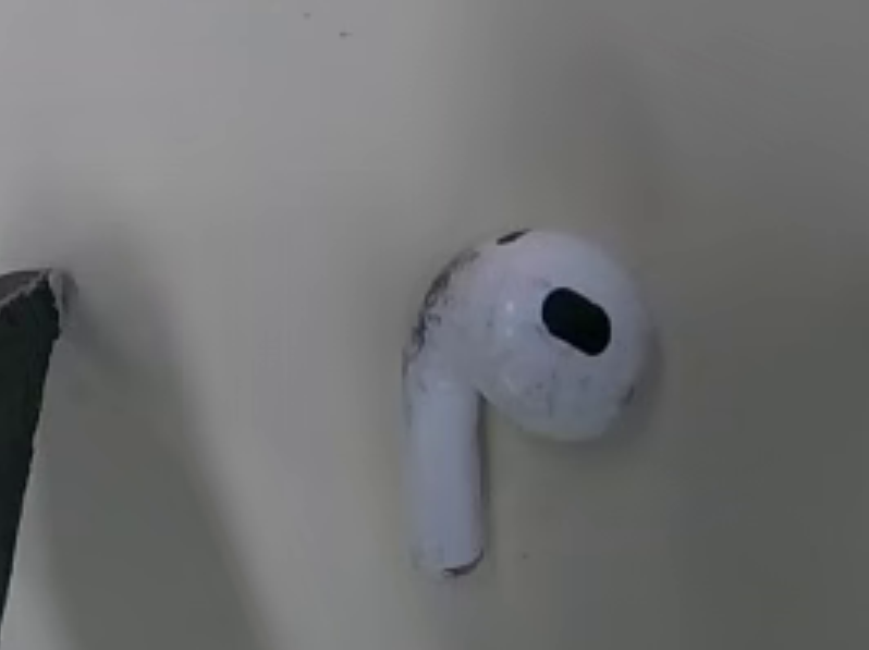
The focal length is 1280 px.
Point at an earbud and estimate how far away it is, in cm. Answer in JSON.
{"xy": [534, 325], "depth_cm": 9.5}
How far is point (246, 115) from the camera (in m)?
0.100
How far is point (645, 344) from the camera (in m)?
0.100
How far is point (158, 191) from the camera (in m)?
0.102
